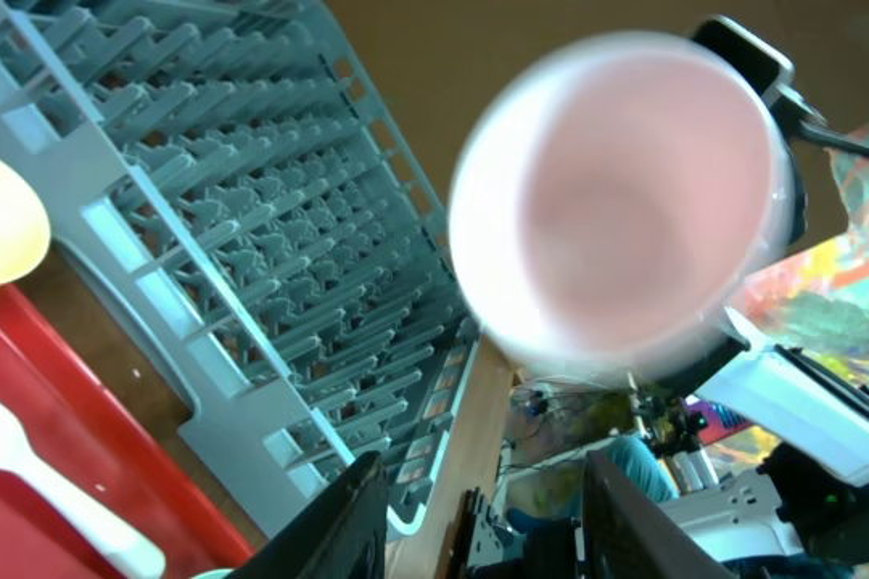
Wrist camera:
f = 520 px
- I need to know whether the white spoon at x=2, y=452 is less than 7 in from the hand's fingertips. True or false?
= False.
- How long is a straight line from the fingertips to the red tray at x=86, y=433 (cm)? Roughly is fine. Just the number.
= 33
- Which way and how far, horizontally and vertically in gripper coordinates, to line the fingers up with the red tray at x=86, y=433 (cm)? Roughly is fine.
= left: 24, then down: 14
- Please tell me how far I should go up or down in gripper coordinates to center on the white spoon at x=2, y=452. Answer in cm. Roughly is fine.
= down: 12
